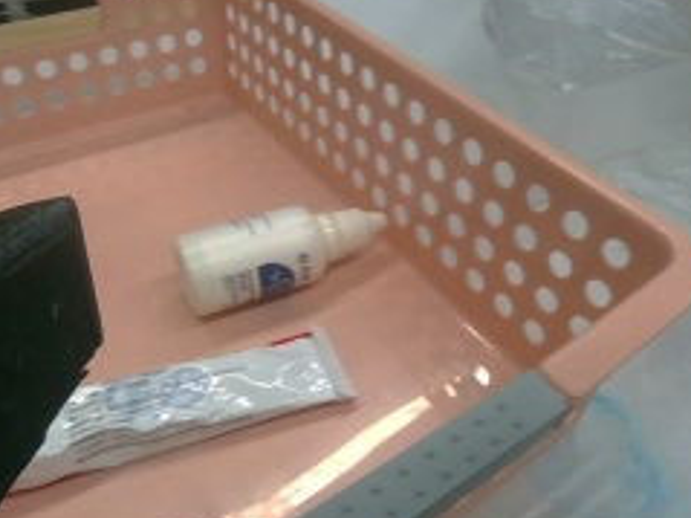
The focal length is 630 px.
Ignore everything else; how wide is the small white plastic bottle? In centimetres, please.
The physical width of the small white plastic bottle comes out to 3 centimetres.

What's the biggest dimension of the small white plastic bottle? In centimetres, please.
The maximum extent of the small white plastic bottle is roughly 8 centimetres.

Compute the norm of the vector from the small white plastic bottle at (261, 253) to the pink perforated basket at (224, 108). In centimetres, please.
The actual distance between the small white plastic bottle at (261, 253) and the pink perforated basket at (224, 108) is close to 15 centimetres.

